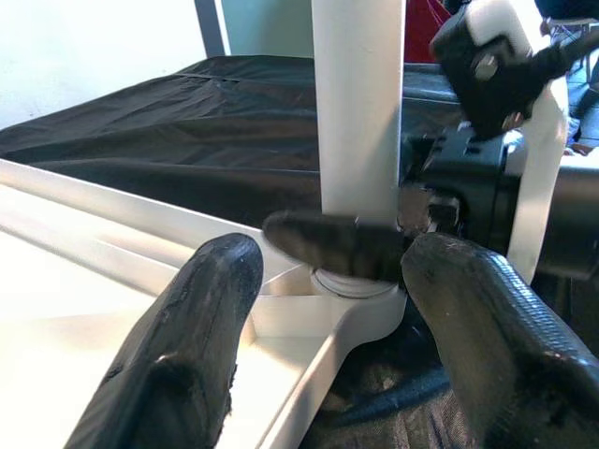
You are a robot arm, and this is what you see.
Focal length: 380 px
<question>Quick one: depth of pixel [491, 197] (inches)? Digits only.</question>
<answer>5.4</answer>
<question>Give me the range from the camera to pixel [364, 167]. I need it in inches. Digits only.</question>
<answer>6.2</answer>
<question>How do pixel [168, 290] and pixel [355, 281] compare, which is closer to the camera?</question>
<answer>pixel [168, 290]</answer>
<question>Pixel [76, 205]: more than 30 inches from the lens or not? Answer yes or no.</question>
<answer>No</answer>
